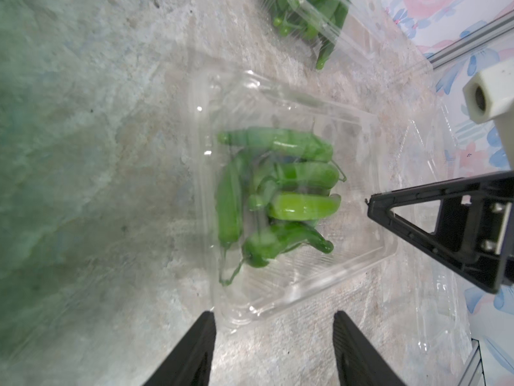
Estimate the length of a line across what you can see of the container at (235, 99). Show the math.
True size ≈ 20.6 cm
Edge pixels: (285, 85), (304, 298)
Size in the image = sqrt((304 - 285)^2 + (298 - 85)^2) = 214 px
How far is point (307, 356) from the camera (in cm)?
20.4
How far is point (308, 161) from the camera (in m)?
0.174
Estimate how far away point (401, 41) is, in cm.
46.6
